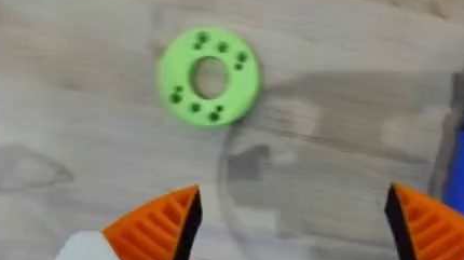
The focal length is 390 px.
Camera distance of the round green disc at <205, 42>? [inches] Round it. 14 in
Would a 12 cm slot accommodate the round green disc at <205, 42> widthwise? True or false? true
